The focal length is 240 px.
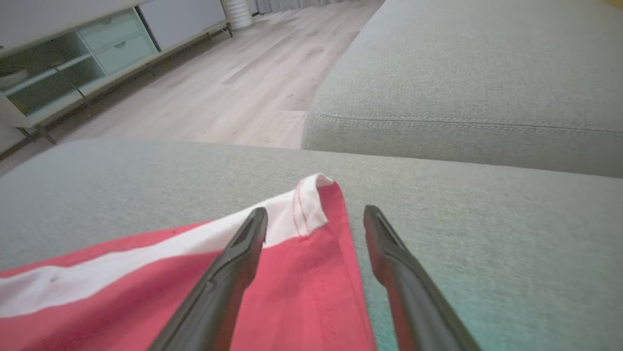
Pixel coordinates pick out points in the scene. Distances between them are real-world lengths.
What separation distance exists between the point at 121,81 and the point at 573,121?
8.541ft

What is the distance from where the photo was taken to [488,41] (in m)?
0.347

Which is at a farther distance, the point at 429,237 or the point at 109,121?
the point at 109,121

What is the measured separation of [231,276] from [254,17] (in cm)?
389.8

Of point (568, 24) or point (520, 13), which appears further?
point (520, 13)

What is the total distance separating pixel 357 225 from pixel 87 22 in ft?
7.051

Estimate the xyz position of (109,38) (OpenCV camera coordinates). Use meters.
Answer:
(-1.327, -1.024, 1.498)

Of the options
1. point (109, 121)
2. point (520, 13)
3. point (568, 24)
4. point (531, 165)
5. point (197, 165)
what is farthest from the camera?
point (109, 121)

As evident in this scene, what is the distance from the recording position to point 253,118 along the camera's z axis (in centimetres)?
111.5

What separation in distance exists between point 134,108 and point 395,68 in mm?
1757

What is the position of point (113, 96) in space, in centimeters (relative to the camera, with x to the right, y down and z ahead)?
(-152.0, -75.8, 178.5)

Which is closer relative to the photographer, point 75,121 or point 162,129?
point 162,129

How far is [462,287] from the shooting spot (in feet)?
0.361

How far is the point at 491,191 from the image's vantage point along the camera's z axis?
15.3 centimetres

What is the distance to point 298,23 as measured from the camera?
237.0 centimetres

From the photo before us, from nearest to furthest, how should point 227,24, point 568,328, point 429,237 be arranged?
point 568,328 < point 429,237 < point 227,24

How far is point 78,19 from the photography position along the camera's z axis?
146.4 centimetres

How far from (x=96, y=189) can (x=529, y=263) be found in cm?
34.3

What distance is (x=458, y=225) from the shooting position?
0.446 feet

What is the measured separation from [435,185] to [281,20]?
124.42 inches

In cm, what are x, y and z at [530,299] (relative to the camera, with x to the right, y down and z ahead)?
(9.6, 4.6, 10.1)

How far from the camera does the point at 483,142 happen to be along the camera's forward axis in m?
0.278

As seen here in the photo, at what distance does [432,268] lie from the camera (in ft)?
0.390
